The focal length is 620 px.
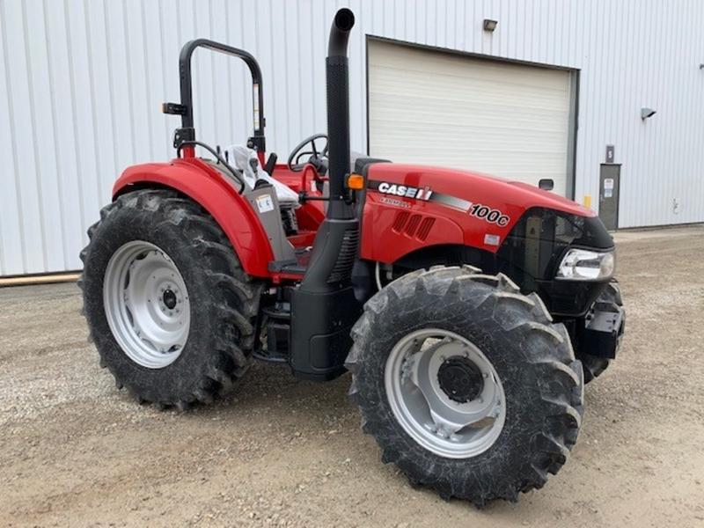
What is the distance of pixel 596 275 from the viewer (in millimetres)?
2672

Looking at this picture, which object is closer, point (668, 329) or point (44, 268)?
point (668, 329)

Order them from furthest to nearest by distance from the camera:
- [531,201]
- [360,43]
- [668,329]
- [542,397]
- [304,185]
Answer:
1. [360,43]
2. [668,329]
3. [304,185]
4. [531,201]
5. [542,397]

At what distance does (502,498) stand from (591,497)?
45cm

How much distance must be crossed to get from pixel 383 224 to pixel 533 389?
1036 mm

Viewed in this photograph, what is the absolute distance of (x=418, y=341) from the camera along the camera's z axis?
8.39 ft

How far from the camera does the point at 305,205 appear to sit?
401cm

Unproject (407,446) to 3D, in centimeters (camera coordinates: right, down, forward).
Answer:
(23, 75, 255)

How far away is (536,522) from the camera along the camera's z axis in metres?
2.38

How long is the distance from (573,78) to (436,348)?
12073 mm

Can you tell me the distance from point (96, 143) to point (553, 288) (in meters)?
6.49

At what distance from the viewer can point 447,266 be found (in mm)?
2916

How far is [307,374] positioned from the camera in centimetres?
293

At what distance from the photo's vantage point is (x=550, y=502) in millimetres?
2523

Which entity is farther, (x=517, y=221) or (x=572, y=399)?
(x=517, y=221)

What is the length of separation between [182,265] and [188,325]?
0.34 metres

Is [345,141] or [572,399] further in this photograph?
[345,141]

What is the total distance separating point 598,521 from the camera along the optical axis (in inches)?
94.2

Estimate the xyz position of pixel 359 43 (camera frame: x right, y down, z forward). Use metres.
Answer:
(0.11, -3.37, 9.44)

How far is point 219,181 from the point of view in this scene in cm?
326

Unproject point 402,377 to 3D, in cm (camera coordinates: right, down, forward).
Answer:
(21, 48, 260)

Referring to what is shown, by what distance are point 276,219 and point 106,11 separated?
5.51 m

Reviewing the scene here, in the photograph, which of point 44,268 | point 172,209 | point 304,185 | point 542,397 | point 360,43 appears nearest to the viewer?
point 542,397
